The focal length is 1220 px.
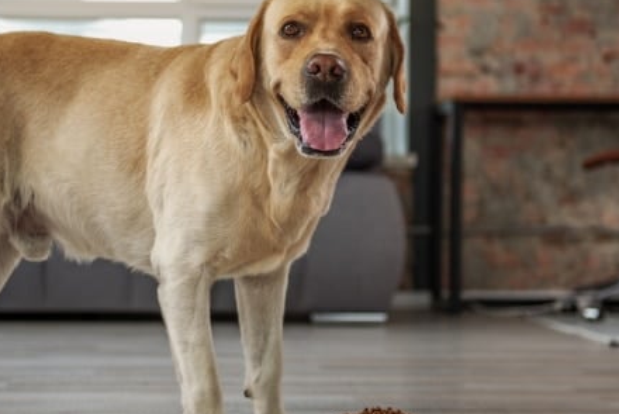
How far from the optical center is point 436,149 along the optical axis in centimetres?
610

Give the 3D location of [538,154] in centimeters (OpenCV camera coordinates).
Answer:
(115, -27, 619)

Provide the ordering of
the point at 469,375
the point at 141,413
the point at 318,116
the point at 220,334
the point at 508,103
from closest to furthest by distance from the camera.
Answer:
the point at 318,116, the point at 141,413, the point at 469,375, the point at 220,334, the point at 508,103

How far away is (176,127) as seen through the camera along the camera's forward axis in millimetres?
2117

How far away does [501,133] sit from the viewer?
6.18 meters

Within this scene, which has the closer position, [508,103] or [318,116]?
[318,116]

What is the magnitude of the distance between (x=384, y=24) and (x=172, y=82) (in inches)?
15.8

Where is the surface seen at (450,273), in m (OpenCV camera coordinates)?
(0.65, 0.31, 5.65)

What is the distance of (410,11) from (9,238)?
406 centimetres

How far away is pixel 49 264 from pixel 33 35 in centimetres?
259

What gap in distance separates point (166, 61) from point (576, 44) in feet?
14.1

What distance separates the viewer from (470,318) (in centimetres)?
533

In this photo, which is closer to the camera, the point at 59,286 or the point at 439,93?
the point at 59,286

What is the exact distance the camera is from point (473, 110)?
6.10 m

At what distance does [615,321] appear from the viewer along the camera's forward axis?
200 inches

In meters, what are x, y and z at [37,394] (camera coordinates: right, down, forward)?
(-0.64, 0.44, 2.89)

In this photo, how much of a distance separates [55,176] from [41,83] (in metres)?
0.18

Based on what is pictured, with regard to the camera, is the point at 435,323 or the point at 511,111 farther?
the point at 511,111

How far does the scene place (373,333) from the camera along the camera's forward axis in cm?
461

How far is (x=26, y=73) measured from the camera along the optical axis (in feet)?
7.47

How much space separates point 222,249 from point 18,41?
64 centimetres

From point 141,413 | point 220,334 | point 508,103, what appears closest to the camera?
point 141,413

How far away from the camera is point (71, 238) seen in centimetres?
229
